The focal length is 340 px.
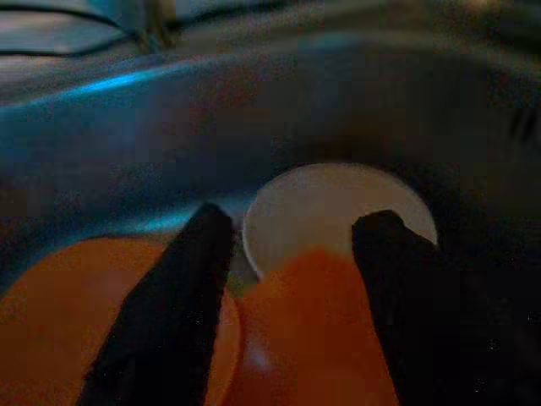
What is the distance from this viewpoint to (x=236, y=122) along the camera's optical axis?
317 millimetres

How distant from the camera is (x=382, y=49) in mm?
270

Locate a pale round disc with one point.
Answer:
(339,207)

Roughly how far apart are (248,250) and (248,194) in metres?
0.082

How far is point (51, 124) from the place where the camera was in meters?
0.281

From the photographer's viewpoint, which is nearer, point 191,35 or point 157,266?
point 157,266

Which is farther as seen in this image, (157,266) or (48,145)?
(48,145)

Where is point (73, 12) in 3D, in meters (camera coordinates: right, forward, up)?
(-0.176, 0.308, 0.168)

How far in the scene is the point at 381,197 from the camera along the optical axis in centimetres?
30.1

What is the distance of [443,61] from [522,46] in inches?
1.86

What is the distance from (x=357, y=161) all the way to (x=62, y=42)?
0.999 feet

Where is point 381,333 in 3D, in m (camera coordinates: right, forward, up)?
(0.026, 0.076, -0.031)

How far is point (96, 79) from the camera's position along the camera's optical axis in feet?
0.923

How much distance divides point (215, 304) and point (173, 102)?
0.829 ft

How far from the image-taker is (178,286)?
0.066 meters

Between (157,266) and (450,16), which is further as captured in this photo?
(450,16)

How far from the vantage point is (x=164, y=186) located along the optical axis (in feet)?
1.105

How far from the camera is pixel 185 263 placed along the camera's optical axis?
2.82 inches
